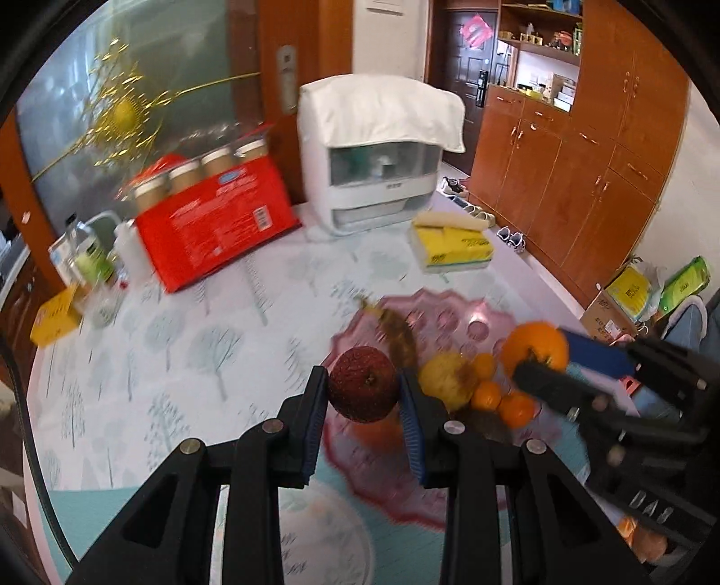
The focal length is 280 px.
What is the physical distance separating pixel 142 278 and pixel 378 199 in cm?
50.0

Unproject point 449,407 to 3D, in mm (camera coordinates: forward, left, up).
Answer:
(270, -98, -110)

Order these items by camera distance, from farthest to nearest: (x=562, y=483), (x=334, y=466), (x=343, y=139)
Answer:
1. (x=343, y=139)
2. (x=334, y=466)
3. (x=562, y=483)

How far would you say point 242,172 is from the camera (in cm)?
40.6

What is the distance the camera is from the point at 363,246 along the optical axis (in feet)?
1.661

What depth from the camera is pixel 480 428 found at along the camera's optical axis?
238mm

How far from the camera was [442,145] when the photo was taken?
1.366ft

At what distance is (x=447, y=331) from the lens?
0.345 m

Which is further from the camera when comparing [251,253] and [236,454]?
[251,253]

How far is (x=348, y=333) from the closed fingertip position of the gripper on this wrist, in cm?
17.3

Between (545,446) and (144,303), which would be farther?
(144,303)

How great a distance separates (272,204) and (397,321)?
0.328m

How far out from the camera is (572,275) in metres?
1.404

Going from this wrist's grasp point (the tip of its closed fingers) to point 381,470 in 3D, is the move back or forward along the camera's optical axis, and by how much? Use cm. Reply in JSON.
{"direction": "forward", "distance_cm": 10.2}

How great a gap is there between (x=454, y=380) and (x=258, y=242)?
0.402 metres

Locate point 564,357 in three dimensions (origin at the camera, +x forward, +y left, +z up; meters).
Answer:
(0.110, -0.104, -0.027)

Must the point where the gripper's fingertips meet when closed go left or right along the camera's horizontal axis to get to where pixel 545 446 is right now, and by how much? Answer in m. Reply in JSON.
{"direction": "right", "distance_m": 0.057}

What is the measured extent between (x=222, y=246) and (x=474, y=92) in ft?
9.294

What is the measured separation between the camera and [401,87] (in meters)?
0.359

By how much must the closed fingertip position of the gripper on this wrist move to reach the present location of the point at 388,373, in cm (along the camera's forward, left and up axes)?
(-2.1, -1.2, 0.7)

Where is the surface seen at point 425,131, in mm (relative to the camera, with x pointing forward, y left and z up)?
(387, -113, 290)

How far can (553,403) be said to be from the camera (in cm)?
9.0

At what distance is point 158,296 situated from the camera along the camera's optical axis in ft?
1.376

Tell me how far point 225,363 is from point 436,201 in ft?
1.895

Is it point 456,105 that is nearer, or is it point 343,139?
point 343,139

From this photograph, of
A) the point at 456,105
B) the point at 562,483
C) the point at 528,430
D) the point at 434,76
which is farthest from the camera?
the point at 434,76
